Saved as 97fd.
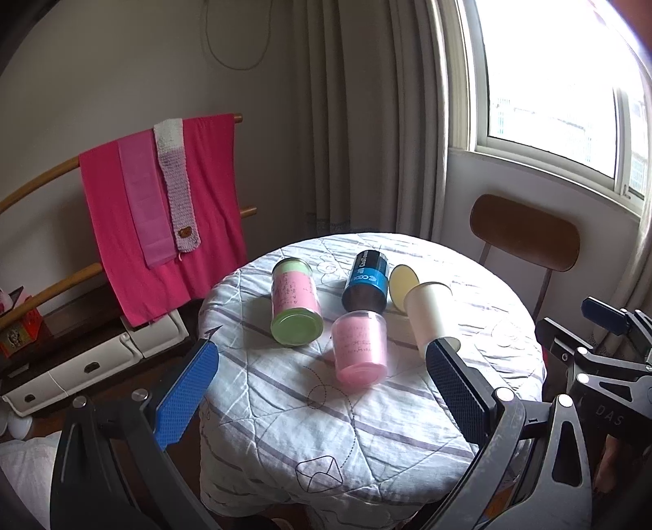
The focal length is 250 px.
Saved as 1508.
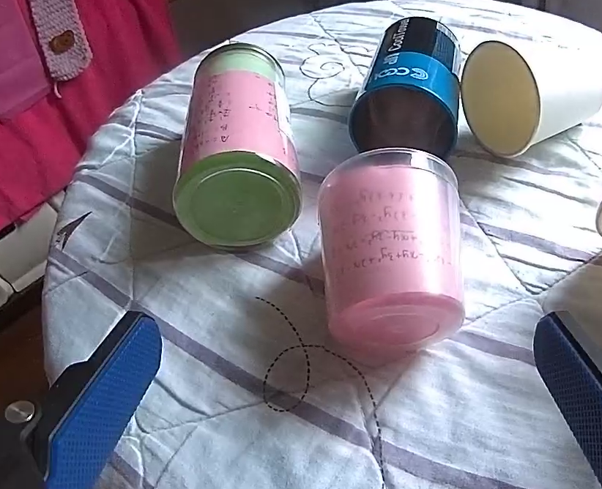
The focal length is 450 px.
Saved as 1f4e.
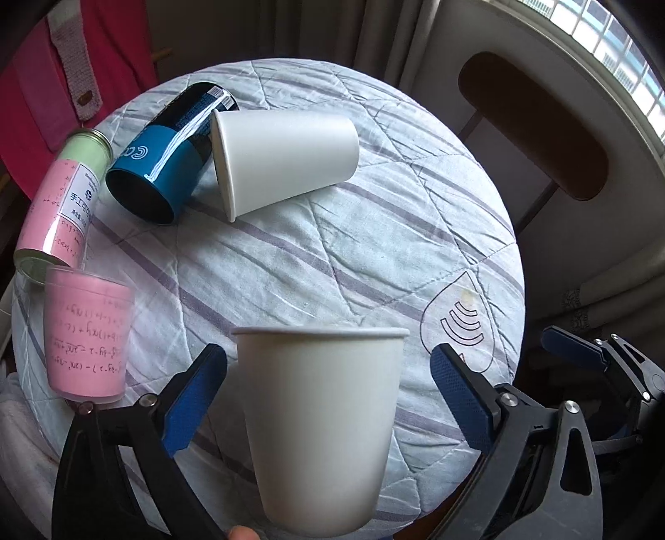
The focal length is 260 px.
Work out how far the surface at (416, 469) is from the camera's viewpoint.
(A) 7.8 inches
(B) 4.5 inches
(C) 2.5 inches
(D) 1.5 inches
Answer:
(B) 4.5 inches
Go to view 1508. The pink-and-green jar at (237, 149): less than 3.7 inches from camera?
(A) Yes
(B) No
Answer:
(B) No
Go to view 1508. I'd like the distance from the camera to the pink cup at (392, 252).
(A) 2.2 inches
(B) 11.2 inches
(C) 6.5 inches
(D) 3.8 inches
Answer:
(C) 6.5 inches
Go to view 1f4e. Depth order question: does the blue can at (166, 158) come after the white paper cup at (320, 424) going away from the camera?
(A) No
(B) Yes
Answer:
(B) Yes
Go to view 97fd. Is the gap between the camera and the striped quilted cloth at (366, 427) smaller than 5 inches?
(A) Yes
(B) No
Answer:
(B) No
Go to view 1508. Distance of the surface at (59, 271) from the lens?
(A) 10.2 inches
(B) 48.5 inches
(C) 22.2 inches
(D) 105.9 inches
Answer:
(A) 10.2 inches
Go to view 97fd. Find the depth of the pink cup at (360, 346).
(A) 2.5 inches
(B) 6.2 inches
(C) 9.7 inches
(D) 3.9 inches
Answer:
(C) 9.7 inches
